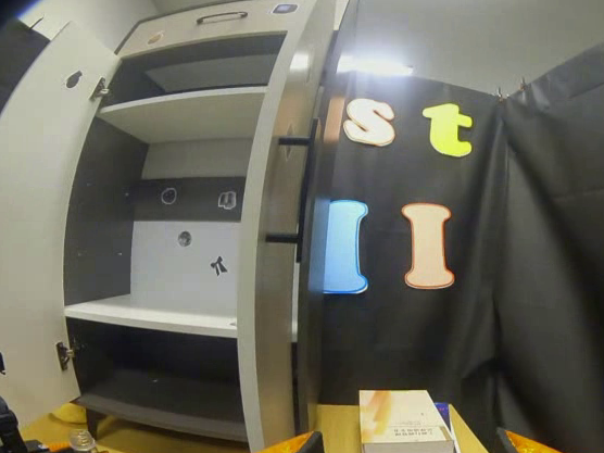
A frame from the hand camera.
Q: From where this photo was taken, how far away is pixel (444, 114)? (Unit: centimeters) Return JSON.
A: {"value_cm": 123.5}
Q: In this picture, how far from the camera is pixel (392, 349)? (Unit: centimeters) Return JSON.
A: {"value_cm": 97.7}
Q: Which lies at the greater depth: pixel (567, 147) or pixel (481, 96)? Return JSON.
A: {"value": "pixel (481, 96)"}
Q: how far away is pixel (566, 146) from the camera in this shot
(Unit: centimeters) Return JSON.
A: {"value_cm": 80.4}
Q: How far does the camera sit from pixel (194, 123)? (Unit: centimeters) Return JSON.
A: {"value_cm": 75.3}
